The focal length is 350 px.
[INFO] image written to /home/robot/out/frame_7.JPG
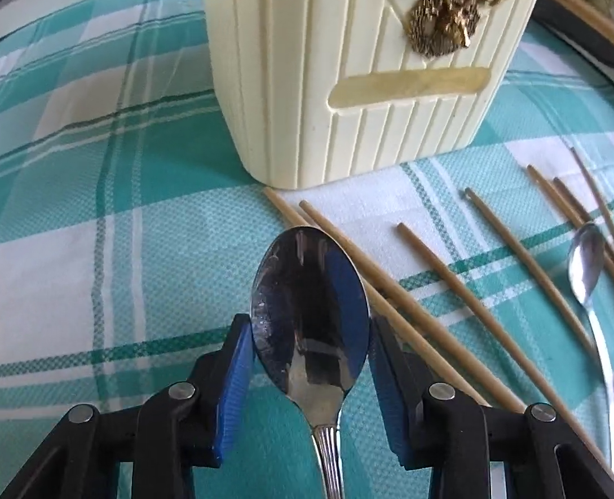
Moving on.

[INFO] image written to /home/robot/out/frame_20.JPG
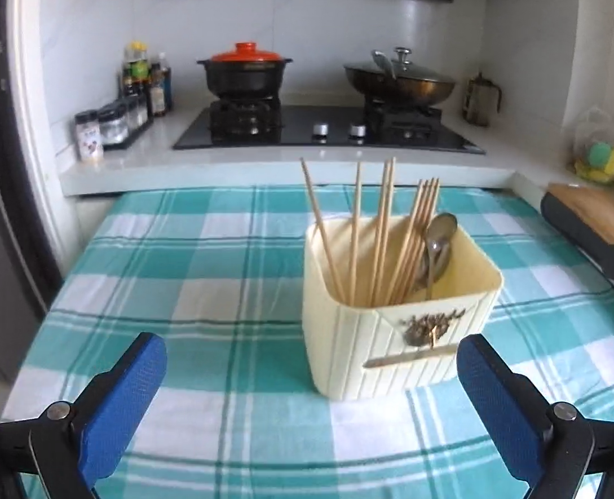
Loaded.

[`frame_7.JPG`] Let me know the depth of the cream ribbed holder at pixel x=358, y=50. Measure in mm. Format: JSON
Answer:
{"answer_mm": 116}
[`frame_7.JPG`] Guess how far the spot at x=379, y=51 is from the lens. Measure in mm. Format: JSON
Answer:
{"answer_mm": 119}
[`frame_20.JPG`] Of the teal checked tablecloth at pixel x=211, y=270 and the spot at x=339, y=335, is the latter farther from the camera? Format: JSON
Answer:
{"answer": false}
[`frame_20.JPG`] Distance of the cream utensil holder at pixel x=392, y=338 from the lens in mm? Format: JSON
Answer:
{"answer_mm": 259}
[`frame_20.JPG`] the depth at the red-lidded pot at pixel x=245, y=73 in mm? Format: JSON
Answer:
{"answer_mm": 749}
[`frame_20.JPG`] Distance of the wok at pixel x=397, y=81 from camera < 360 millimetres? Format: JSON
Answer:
{"answer": false}
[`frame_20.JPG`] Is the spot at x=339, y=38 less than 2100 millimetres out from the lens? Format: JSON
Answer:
{"answer": true}
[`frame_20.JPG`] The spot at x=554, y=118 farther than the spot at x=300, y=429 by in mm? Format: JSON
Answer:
{"answer_mm": 479}
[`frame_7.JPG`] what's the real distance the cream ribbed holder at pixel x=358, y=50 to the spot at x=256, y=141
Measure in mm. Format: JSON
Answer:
{"answer_mm": 64}
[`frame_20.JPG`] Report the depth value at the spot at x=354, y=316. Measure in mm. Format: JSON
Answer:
{"answer_mm": 240}
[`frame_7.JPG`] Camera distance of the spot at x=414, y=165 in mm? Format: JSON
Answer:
{"answer_mm": 197}
